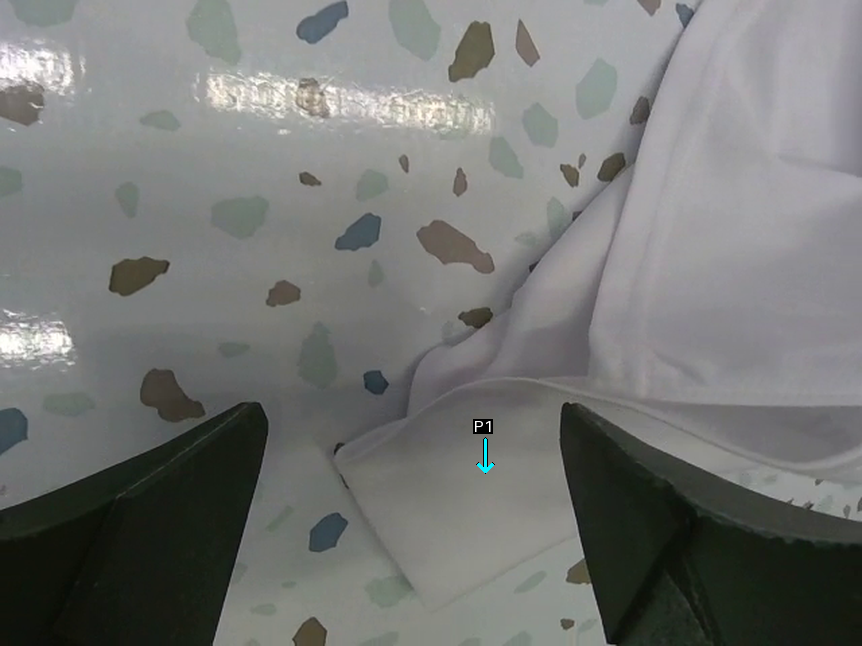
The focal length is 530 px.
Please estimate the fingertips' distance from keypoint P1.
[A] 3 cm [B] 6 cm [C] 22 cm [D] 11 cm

B

